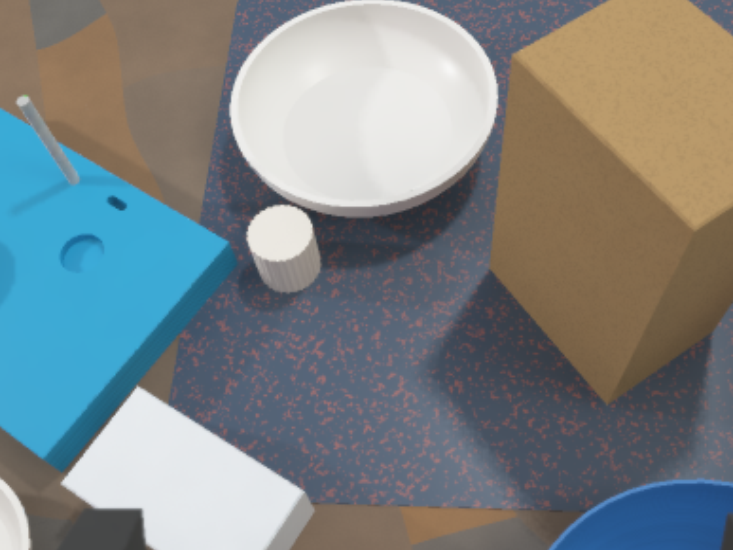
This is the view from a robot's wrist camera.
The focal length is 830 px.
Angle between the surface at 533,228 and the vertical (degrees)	0
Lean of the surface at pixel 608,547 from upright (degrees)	30
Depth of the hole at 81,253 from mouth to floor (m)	0.004
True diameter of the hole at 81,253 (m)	0.019
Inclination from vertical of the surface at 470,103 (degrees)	42
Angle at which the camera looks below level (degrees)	60
